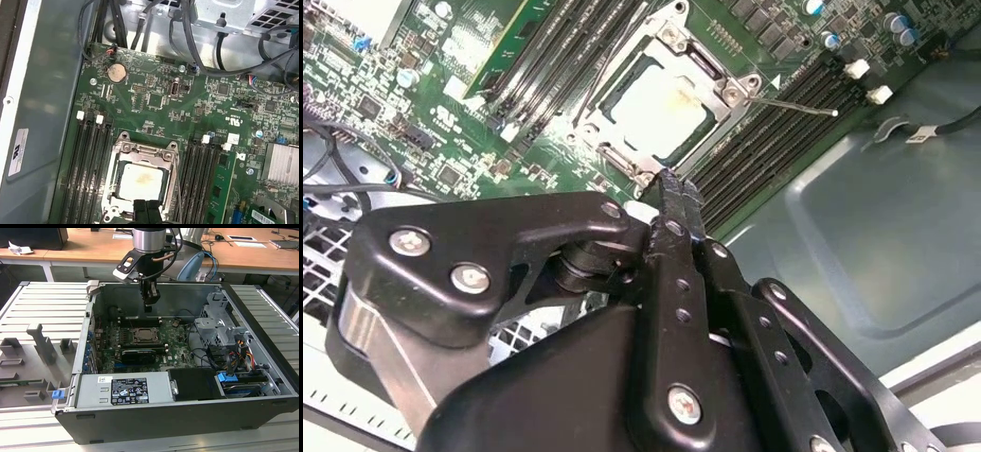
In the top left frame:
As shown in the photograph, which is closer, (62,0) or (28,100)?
(28,100)

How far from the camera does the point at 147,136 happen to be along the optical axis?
10.36 inches

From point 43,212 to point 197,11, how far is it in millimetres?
246

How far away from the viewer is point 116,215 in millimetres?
250

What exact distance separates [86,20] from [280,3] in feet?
0.640

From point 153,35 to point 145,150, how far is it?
0.452ft

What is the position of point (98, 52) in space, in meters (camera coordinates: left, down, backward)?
(0.057, -0.067, -0.262)

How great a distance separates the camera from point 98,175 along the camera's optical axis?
0.830 feet

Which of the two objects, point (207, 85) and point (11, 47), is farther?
point (207, 85)

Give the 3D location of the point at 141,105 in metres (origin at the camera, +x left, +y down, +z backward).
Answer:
(0.009, -0.007, -0.264)

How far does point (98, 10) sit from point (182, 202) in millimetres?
244

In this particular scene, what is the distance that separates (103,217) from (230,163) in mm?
147

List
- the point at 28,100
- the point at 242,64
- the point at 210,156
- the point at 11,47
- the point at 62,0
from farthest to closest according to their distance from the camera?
the point at 242,64, the point at 210,156, the point at 62,0, the point at 28,100, the point at 11,47

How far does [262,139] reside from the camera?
0.911ft

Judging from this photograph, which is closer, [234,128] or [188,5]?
[188,5]

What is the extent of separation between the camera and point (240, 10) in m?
0.195

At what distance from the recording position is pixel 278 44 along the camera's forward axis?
0.989ft

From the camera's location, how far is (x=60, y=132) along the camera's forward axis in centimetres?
23.4

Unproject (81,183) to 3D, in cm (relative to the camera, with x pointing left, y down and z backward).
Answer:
(7.4, 7.9, -25.1)

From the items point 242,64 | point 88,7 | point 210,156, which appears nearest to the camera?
point 88,7

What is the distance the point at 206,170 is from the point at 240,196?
0.051 meters

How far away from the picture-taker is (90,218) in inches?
9.84

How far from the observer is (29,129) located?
0.154 metres
